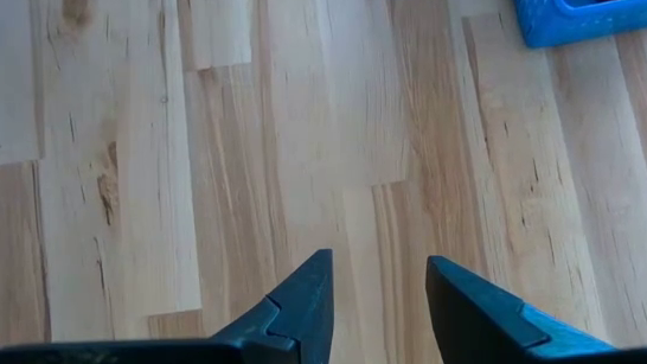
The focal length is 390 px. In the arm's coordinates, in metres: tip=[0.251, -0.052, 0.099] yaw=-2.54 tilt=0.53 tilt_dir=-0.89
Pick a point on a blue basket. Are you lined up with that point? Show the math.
Blue basket: at (563, 17)
Where the gripper would land: (380, 269)
Offset right in the picture ~ 0.085 m
Offset up in the picture ~ 0.117 m
Picture right, in the arm's axes = (cos(yaw), sin(yaw)) = (cos(-2.54), sin(-2.54)) = (-0.824, -0.566)
Picture up, in the arm's axes = (-sin(yaw), cos(yaw)) = (0.566, -0.824)
Move = offset right * picture right + offset up * picture up = 0.085 * (-0.824, -0.566) + 0.117 * (0.566, -0.824) = (-0.004, -0.145) m
Target = tip + move = (0.251, -0.052) + (-0.004, -0.145) = (0.247, -0.197) m
Length of the move = sqrt((-0.004)**2 + (-0.145)**2) = 0.145 m
Lined up (within 0.02 m)? 0.145 >= 0.02, so no
